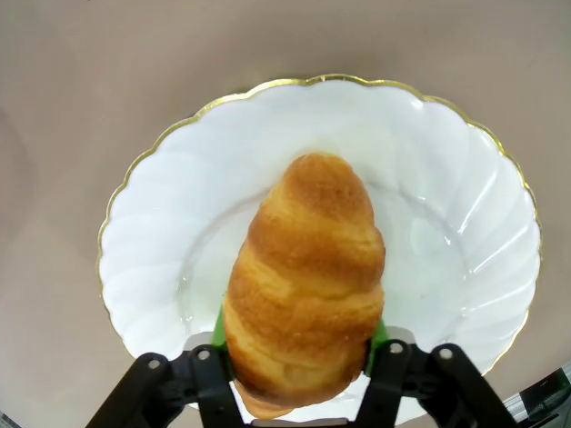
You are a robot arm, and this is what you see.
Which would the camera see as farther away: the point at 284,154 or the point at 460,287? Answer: the point at 460,287
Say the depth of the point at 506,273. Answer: ~129 mm
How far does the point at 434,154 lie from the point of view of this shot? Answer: ~108 mm
